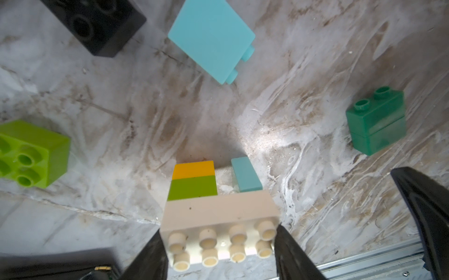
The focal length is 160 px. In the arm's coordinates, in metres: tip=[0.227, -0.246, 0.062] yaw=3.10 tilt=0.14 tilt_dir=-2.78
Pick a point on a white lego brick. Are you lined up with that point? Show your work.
White lego brick: at (219, 213)
Going straight down, the gripper lands at: (222, 234)
Error right in the image ≈ -0.002 m
Error up in the image ≈ 0.018 m
Image right, in the arm's axes = (cos(yaw), sin(yaw)) = (cos(3.10), sin(3.10)) = (-0.999, 0.042)
Image up, in the arm's axes = (-sin(yaw), cos(yaw)) = (-0.042, -0.999)
Move = error right × image right + error up × image up = -0.002 × (-0.999, 0.042) + 0.018 × (-0.042, -0.999) = (0.001, -0.018) m
New position = tip + move = (0.227, -0.246) + (0.001, -0.018) = (0.228, -0.264) m
Length of the move = √(0.001² + (-0.018)²) = 0.018 m
Lined up (within 0.02 m)? 0.018 < 0.02, so yes
